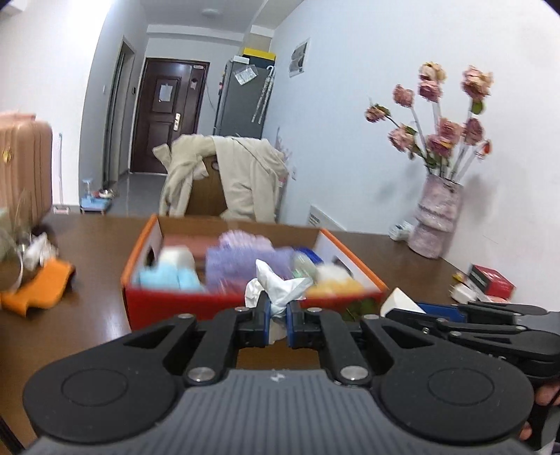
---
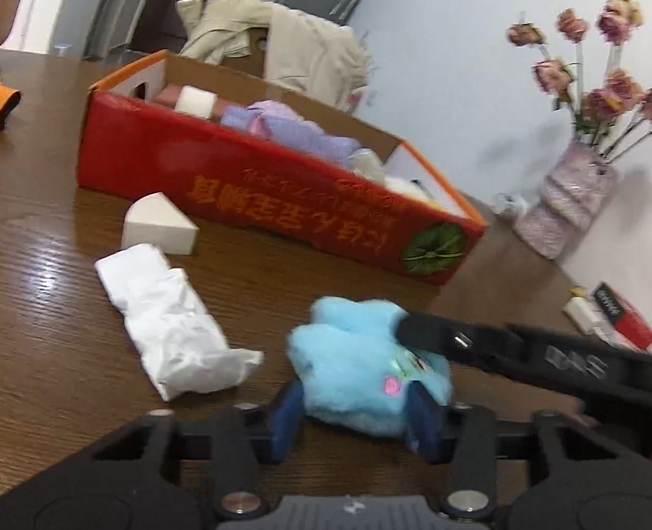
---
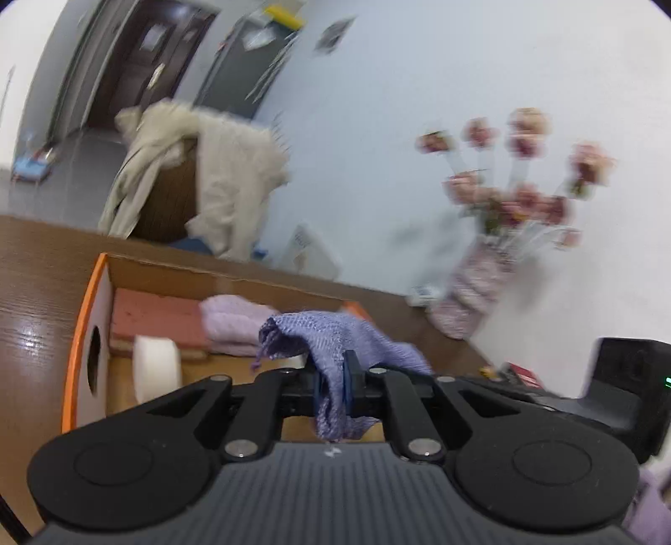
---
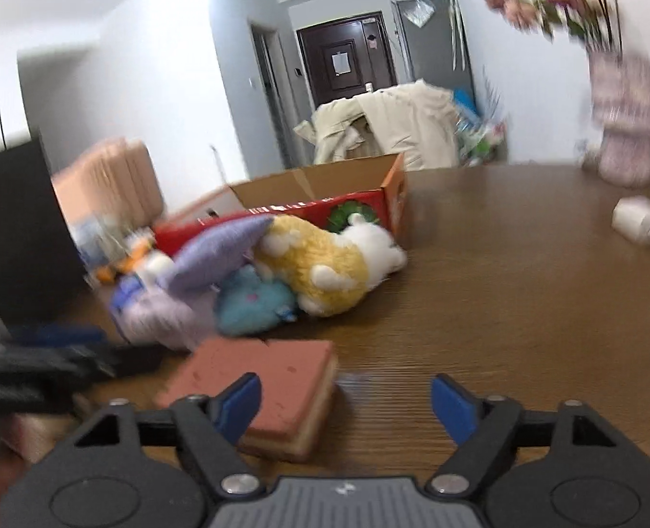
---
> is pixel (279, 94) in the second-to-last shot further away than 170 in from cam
No
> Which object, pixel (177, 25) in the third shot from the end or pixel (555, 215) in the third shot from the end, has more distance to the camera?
The more distant is pixel (177, 25) in the third shot from the end.
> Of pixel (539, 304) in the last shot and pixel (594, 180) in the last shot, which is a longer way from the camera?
It's pixel (594, 180) in the last shot.
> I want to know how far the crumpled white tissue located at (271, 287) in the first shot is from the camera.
Maybe 5.8 in.
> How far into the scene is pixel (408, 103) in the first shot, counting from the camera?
Looks like 24.6 in.
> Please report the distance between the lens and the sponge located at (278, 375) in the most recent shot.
7.8 in from the camera.
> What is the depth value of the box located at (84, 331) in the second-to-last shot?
About 6.8 in from the camera.
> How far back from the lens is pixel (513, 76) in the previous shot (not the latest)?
Around 28.2 in.
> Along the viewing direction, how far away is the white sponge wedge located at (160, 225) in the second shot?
Its depth is about 8.1 in.
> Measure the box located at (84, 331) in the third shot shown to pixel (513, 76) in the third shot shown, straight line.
It's about 45.3 in.
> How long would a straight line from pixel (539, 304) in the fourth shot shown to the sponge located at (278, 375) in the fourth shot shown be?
About 7.9 in.
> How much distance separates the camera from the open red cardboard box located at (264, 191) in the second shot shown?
It's about 10.2 in away.
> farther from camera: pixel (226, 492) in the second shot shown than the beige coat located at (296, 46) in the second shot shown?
No
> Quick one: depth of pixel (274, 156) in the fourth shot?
139.3 in.
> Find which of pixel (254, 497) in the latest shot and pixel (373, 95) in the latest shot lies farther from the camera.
Probably pixel (373, 95) in the latest shot.
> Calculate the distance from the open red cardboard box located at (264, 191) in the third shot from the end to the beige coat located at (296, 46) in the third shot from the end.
Roughly 36.0 in.
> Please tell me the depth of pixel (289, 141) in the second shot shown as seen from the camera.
Its depth is about 13.7 in.
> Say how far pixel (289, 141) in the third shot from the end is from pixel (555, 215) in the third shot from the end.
That's roughly 22.4 in.
